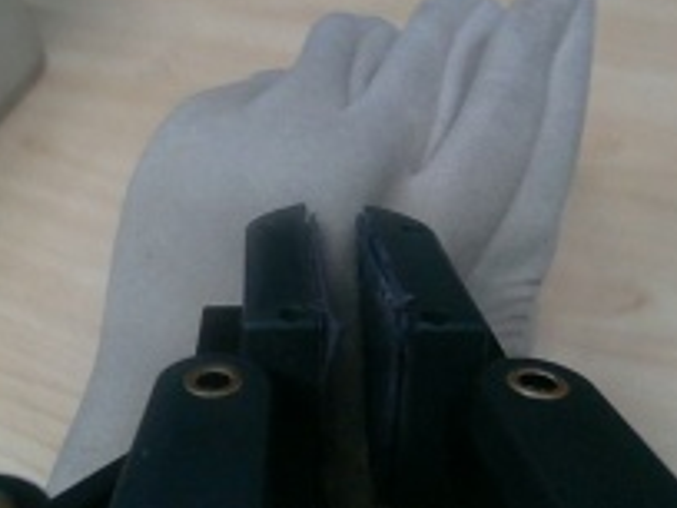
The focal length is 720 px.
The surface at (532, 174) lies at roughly 13.3 centimetres from the camera.
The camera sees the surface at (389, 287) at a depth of 8.2 centimetres.
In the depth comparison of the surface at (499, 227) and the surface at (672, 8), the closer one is the surface at (499, 227).
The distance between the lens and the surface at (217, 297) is 11.4 centimetres.
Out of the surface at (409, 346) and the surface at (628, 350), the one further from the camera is the surface at (628, 350).
